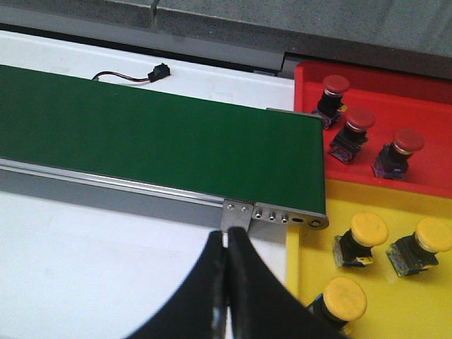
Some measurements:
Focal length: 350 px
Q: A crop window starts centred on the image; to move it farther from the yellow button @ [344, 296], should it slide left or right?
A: left
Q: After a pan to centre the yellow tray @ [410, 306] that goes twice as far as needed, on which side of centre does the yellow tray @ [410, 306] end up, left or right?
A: left
